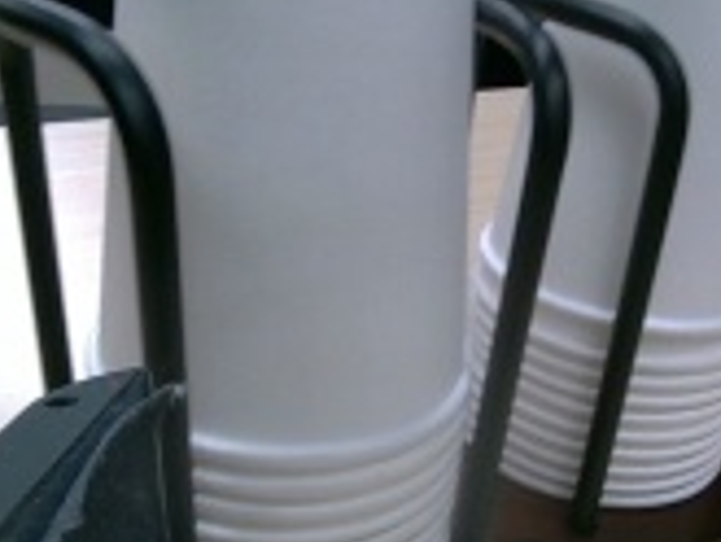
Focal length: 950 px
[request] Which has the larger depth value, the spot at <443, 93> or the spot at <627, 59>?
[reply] the spot at <627, 59>
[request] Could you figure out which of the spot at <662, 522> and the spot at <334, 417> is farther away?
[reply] the spot at <662, 522>
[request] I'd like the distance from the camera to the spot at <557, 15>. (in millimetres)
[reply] 194 millimetres
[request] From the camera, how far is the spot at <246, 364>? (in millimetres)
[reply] 154 millimetres
